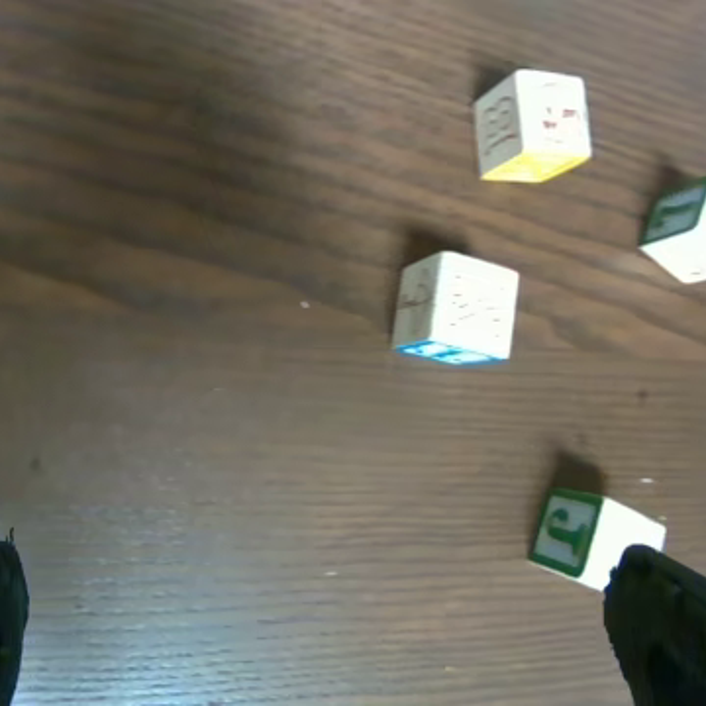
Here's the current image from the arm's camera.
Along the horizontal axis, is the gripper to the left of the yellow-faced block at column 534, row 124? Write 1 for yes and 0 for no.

1

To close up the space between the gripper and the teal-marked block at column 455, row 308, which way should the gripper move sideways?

right

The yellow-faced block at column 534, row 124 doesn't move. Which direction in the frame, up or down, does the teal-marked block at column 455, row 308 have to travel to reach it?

up

